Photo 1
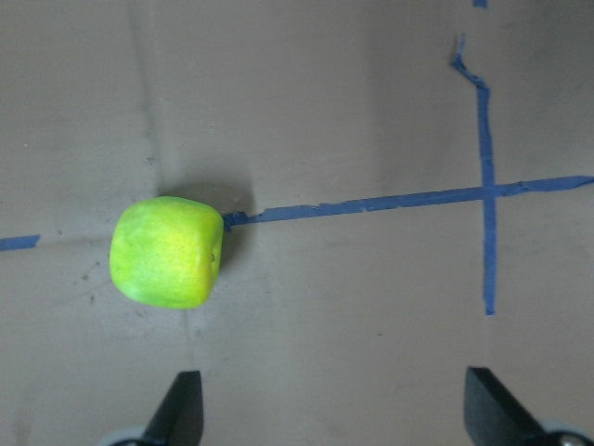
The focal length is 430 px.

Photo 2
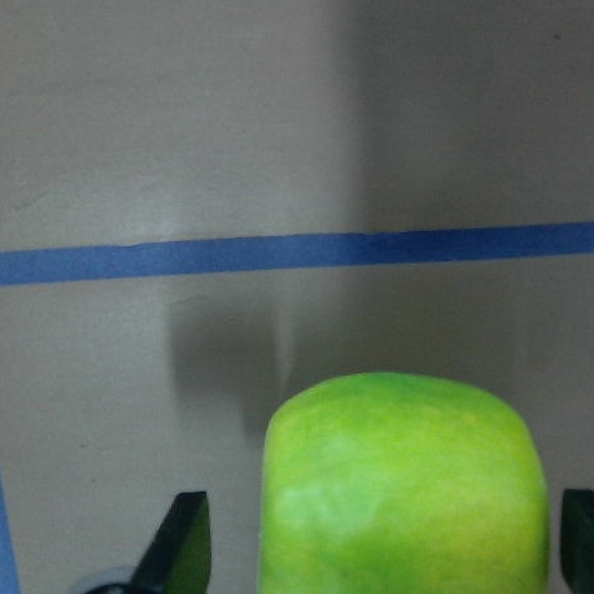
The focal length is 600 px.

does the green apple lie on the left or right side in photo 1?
left
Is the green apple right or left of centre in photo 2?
right
